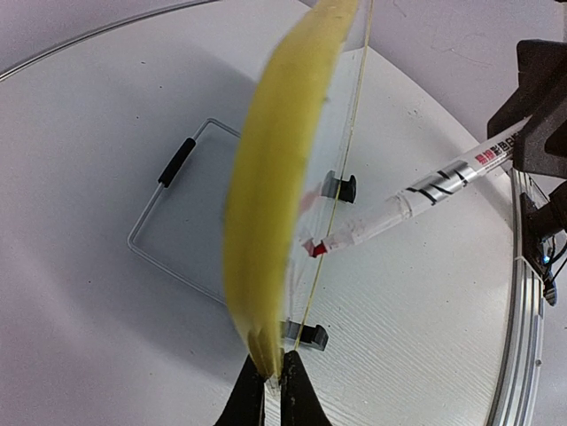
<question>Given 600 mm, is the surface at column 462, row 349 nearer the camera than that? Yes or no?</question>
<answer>yes</answer>
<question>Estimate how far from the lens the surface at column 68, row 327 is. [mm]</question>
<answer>167 mm</answer>
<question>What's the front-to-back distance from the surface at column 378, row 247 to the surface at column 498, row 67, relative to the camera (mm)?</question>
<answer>169 mm</answer>
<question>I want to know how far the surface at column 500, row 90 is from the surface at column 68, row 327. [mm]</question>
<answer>789 mm</answer>
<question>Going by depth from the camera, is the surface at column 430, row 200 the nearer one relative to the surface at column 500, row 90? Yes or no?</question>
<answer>yes</answer>
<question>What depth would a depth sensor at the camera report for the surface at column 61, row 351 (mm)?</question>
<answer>157 mm</answer>
